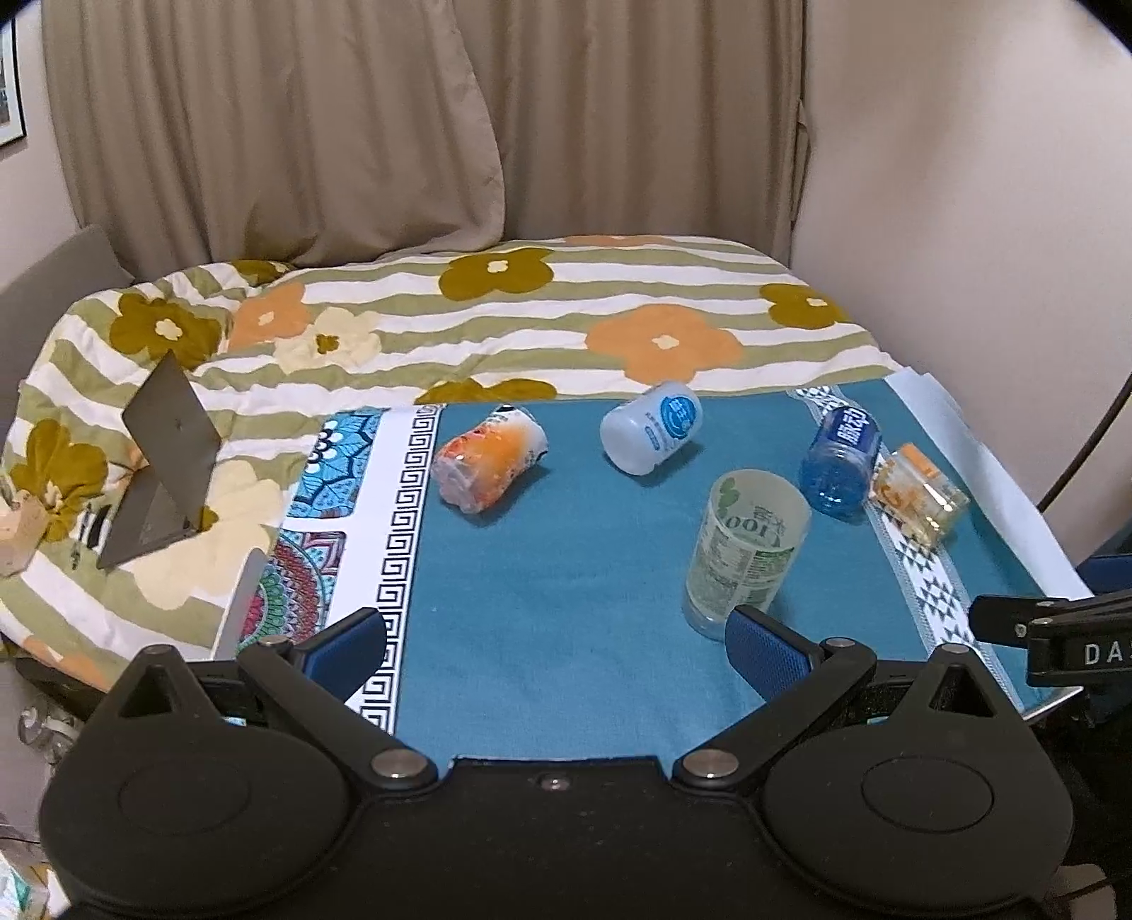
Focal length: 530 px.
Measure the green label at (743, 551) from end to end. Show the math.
Actual span ≈ 7.2 cm
Edge pixels: (723, 618), (757, 506)
Span in the image = √((757 − 723)² + (618 − 506)²) = 117 px
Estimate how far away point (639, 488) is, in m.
0.430
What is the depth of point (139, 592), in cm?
55.4
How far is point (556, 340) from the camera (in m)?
0.916
